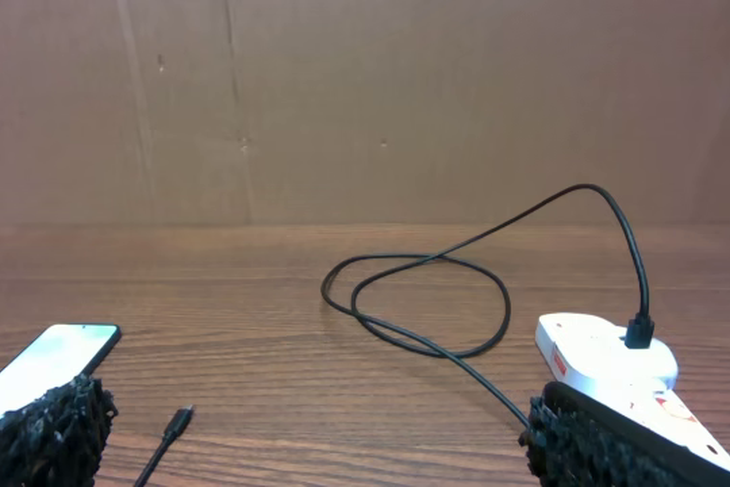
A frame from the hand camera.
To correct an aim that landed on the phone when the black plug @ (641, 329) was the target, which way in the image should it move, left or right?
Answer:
Right
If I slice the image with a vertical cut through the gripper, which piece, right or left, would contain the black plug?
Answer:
Right
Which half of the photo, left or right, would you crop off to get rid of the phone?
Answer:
Left
